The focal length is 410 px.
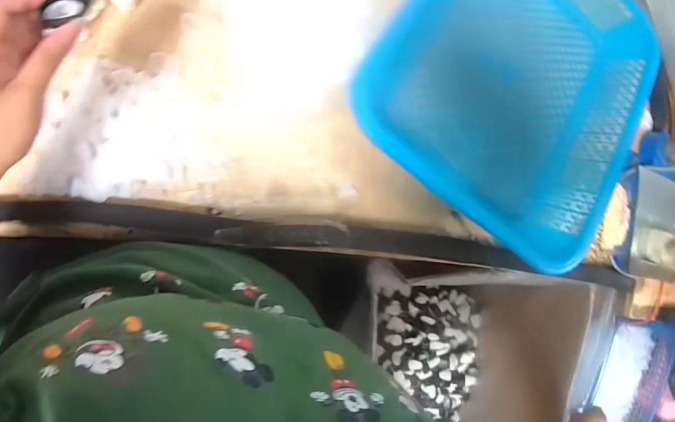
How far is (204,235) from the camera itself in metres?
0.375

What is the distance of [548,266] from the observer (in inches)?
13.89

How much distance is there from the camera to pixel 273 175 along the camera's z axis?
0.384 m

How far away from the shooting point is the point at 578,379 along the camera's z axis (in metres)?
0.551

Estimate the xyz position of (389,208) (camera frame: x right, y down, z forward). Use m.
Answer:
(0.051, -0.003, 0.404)

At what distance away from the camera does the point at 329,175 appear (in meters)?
0.391

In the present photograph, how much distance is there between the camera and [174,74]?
1.155 ft

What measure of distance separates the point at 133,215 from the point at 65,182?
0.256ft

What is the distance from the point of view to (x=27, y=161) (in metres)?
0.332

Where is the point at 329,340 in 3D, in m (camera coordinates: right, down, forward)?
(-0.005, 0.084, 0.260)

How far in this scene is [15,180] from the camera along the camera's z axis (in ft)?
1.084

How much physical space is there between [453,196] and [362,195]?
9.3cm

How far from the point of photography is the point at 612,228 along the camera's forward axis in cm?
41.7

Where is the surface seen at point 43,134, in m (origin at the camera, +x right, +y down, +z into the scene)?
(-0.287, -0.093, 0.335)

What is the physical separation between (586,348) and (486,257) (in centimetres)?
30.7
